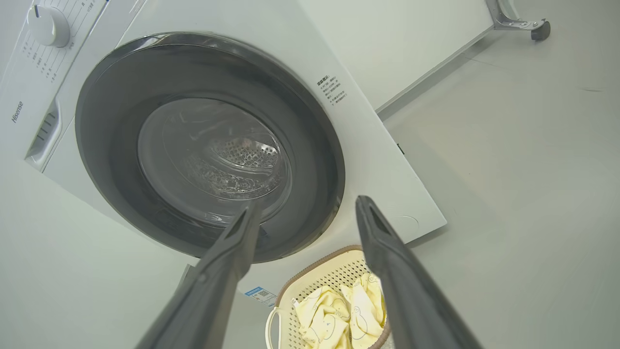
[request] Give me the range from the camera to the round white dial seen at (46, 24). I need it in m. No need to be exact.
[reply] approx. 0.33 m
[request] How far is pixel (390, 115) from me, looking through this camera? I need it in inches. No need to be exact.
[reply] approx. 43 in
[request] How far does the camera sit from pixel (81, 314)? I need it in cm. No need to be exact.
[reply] approx. 100 cm
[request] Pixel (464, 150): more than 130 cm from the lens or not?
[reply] no
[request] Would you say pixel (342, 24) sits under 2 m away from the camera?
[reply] yes
